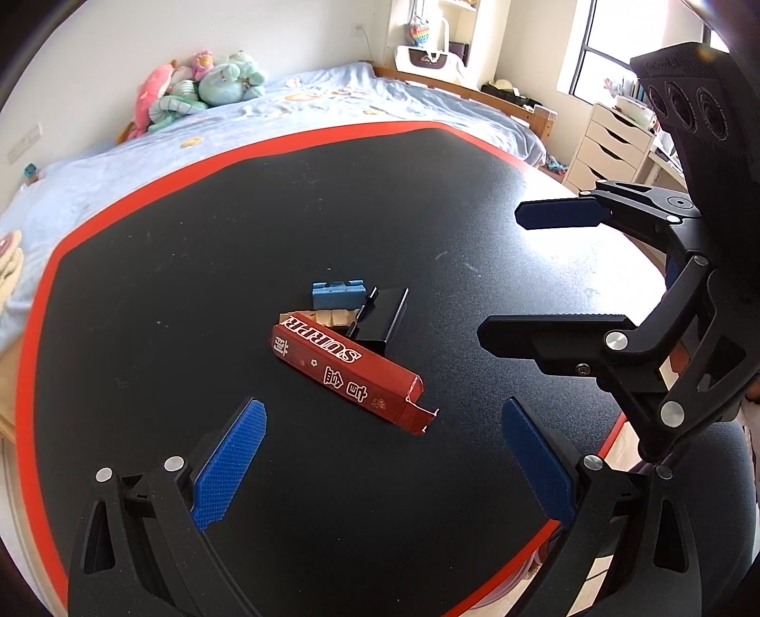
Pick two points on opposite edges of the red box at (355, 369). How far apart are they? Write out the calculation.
Real size: about 2.6 cm
Edges: (342, 395), (366, 349)
Size in the image = sqrt((366 - 342)^2 + (395 - 349)^2) = 52 px
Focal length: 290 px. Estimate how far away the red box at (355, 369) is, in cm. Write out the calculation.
Distance from the camera = focal length * real size / size in the image = 290 * 2.6 / 52 = 14.5 cm
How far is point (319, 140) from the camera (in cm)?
35.0
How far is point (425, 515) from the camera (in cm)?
11.1
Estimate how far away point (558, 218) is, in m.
0.145
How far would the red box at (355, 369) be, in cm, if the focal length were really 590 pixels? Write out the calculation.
Distance from the camera = focal length * real size / size in the image = 590 * 2.6 / 52 = 29.5 cm
